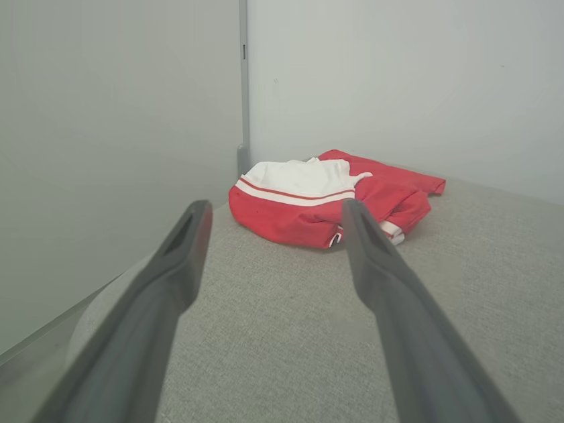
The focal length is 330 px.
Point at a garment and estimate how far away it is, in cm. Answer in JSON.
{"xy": [288, 196], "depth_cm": 38.7}
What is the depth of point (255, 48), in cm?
89.4
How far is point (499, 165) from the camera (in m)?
0.66
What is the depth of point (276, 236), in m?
0.36
